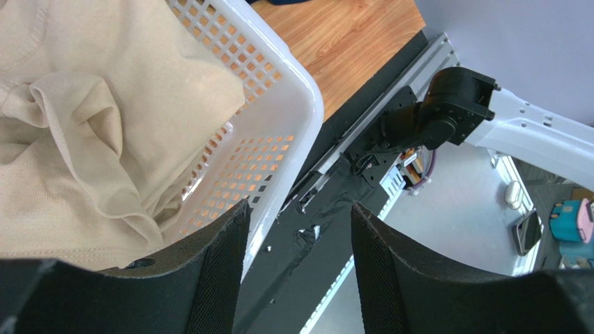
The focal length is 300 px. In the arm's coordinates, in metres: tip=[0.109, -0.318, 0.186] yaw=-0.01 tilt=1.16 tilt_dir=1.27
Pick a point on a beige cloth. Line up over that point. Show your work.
Beige cloth: pixel (120, 95)
Where the gripper would land: (197, 216)
Offset right in the picture ≈ -0.080 m
Offset up in the picture ≈ 0.075 m
Picture right, in the arm's axes = (cos(yaw), sin(yaw)) = (cos(-0.01), sin(-0.01)) = (1.000, -0.010)
Picture up, in the arm's axes = (-sin(yaw), cos(yaw)) = (0.010, 1.000)
Move = offset right × picture right + offset up × picture up = -0.080 × (1.000, -0.010) + 0.075 × (0.010, 1.000) = (-0.079, 0.076) m
New position = tip + move = (0.109, -0.318) + (-0.079, 0.076) = (0.030, -0.242) m
Length of the move = √((-0.079)² + 0.076²) = 0.110 m
Already lined up (within 0.02 m)? 0.110 ≥ 0.02, so no
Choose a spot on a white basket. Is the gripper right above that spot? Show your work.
White basket: pixel (254, 154)
Where the gripper would land: (197, 216)
Offset right in the picture ≈ 0.033 m
Offset up in the picture ≈ 0.057 m
Picture right, in the arm's axes = (cos(yaw), sin(yaw)) = (cos(-0.01), sin(-0.01)) = (1.000, -0.010)
Picture up, in the arm's axes = (-sin(yaw), cos(yaw)) = (0.010, 1.000)
Move = offset right × picture right + offset up × picture up = 0.033 × (1.000, -0.010) + 0.057 × (0.010, 1.000) = (0.034, 0.057) m
New position = tip + move = (0.109, -0.318) + (0.034, 0.057) = (0.143, -0.261) m
Length of the move = √(0.034² + 0.057²) = 0.066 m
Lined up (within 0.02 m)? 0.066 ≥ 0.02, so no
